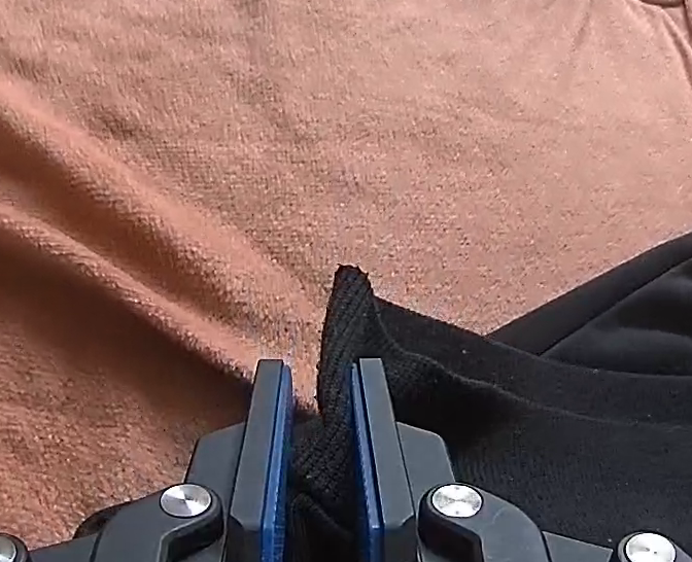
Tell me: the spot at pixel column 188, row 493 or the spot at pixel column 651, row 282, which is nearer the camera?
The spot at pixel column 188, row 493 is closest.
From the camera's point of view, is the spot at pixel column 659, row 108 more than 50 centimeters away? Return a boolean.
false
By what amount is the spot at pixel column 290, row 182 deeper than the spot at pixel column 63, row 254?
Depth difference is 3.2 centimeters.
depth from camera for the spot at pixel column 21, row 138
It's 17.5 centimeters away.
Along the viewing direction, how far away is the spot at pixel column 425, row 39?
22.8 centimeters or so.
